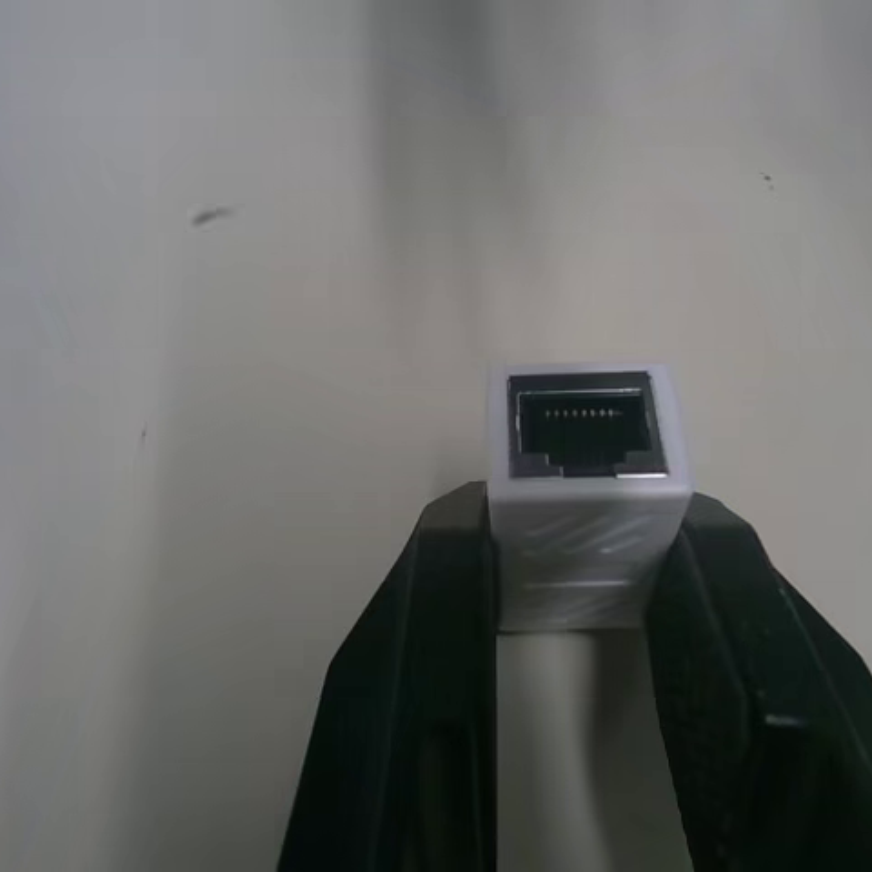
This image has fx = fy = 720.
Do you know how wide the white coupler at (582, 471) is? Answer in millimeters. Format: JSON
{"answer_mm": 21}

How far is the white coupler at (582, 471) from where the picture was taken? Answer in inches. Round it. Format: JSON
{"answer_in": 3}

